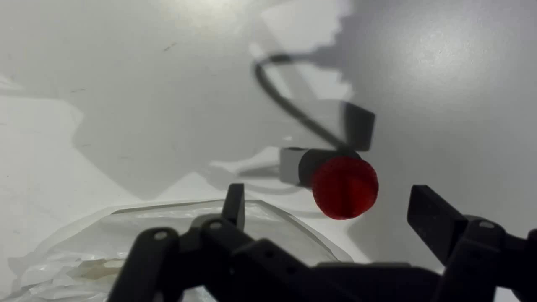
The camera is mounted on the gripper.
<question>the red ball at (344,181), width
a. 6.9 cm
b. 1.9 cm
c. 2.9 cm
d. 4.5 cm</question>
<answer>d</answer>
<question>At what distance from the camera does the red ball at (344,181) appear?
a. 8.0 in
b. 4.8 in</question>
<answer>a</answer>
